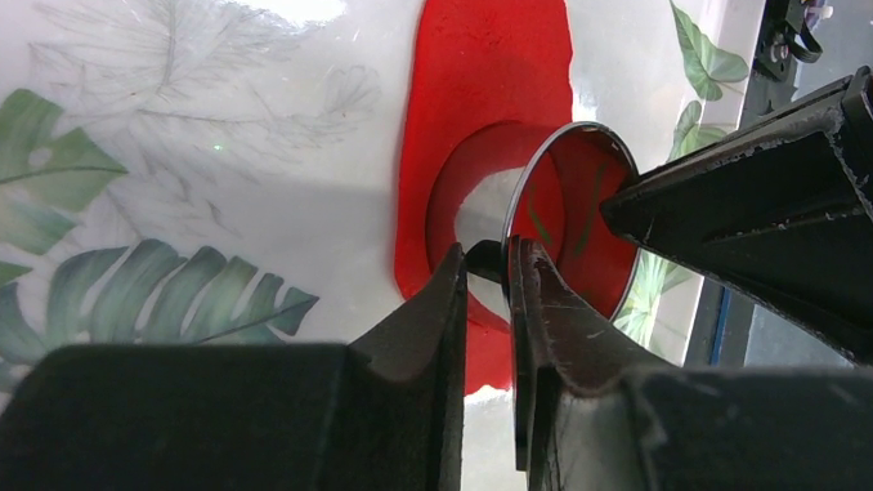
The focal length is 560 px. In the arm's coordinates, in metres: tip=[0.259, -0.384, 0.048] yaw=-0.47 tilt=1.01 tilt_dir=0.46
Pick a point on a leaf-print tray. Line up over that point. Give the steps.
Leaf-print tray: at (182, 7)
Where the gripper would land: (495, 253)
Error right in the picture ~ -0.067 m
Error up in the picture ~ 0.059 m
Picture right, in the arm's axes = (cos(yaw), sin(yaw)) = (cos(-0.47), sin(-0.47)) = (0.892, -0.453)
Picture up, in the arm's axes = (-sin(yaw), cos(yaw)) = (0.453, 0.892)
Move = error right * picture right + error up * picture up = -0.067 * (0.892, -0.453) + 0.059 * (0.453, 0.892) = (-0.033, 0.083) m
New position = tip + move = (0.259, -0.384) + (-0.033, 0.083) = (0.226, -0.301) m
Distance to move = sqrt((-0.033)**2 + 0.083**2) = 0.089 m
Lined up already (within 0.02 m)? 0.089 >= 0.02, so no
